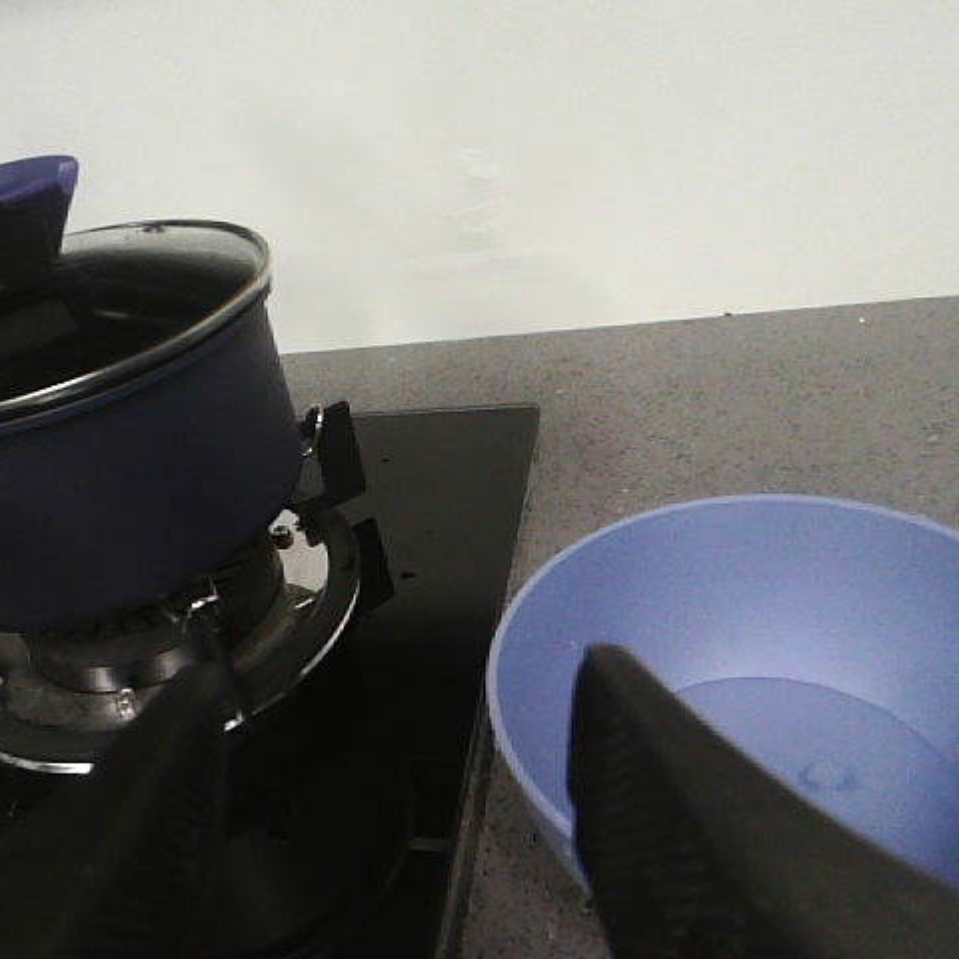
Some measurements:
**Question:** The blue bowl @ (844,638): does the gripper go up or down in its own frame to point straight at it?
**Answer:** down

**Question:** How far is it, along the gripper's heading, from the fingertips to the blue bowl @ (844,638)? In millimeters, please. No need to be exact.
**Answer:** 173

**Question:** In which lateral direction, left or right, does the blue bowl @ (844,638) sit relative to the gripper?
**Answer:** right

